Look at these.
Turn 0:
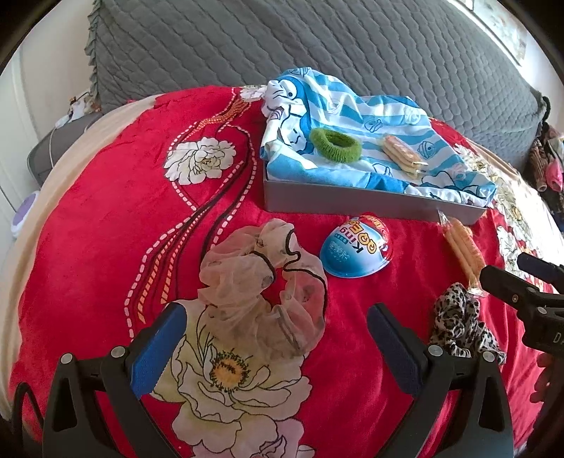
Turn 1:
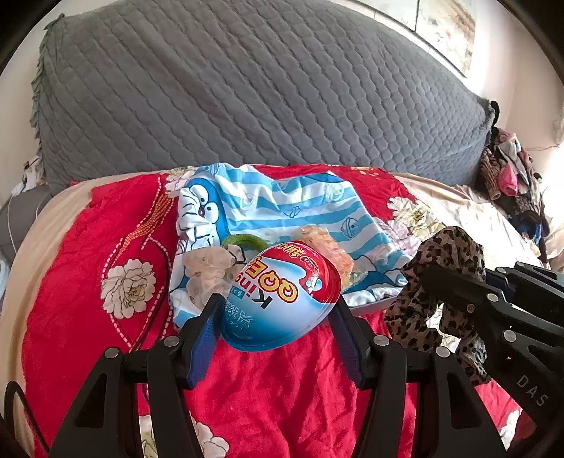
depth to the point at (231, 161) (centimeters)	56
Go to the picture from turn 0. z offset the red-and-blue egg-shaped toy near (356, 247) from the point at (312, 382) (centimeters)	3
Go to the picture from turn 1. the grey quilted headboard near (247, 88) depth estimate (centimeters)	45
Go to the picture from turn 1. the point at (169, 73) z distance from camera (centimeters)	36
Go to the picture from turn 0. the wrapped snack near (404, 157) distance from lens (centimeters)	25
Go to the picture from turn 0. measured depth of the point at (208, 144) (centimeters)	25
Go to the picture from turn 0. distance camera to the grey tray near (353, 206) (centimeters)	21
